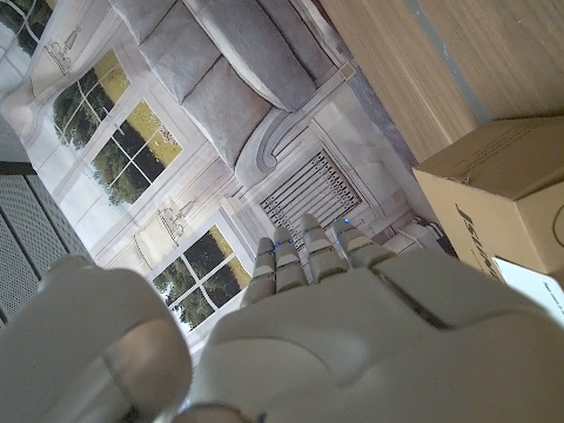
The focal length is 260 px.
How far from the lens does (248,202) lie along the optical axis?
0.63 meters

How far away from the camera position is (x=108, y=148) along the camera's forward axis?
2.134 feet

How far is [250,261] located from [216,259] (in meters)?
0.09

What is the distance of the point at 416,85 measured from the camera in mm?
407

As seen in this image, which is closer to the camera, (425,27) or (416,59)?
(425,27)

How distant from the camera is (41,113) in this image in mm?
680

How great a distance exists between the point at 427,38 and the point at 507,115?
4.62 inches

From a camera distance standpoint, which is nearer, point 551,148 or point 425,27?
point 551,148

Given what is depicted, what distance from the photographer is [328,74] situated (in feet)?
1.93

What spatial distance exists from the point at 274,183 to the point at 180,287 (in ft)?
1.16

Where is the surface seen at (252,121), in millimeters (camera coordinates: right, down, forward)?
(-74, -195, 620)

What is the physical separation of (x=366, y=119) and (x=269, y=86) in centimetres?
22.2

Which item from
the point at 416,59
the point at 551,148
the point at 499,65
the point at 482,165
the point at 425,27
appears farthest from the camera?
the point at 416,59

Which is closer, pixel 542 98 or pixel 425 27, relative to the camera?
pixel 542 98

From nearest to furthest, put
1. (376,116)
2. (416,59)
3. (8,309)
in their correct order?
1. (416,59)
2. (376,116)
3. (8,309)

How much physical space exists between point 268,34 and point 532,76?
0.50 meters

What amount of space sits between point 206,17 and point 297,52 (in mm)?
224

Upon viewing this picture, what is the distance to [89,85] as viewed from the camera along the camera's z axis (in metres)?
0.65

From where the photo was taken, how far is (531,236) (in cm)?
17.9

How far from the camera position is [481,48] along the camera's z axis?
26.7cm

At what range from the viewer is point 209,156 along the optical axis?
2.124 feet

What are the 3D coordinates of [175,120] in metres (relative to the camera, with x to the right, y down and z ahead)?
(-0.269, -0.210, 0.633)

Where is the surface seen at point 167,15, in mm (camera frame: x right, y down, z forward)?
(-284, -441, 625)
